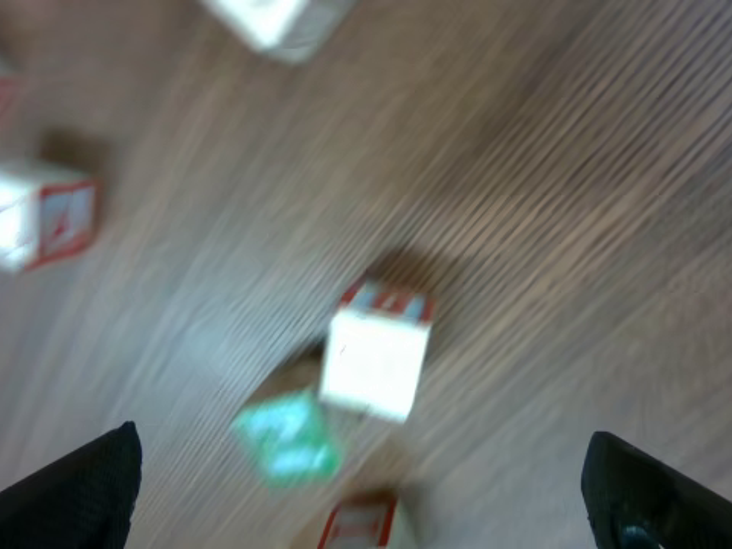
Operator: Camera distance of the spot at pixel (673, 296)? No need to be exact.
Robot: Looking through the camera, the spot at pixel (673, 296) is about 6 inches away.
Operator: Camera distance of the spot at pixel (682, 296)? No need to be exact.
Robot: Looking through the camera, the spot at pixel (682, 296) is about 6 inches away.
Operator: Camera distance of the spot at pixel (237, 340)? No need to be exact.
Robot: Looking through the camera, the spot at pixel (237, 340) is about 8 inches away.
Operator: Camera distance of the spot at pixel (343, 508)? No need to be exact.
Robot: Looking through the camera, the spot at pixel (343, 508) is about 8 inches away.
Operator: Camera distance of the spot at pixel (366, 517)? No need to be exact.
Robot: Looking through the camera, the spot at pixel (366, 517) is about 8 inches away.
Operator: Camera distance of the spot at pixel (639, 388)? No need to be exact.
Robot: Looking through the camera, the spot at pixel (639, 388) is about 7 inches away.
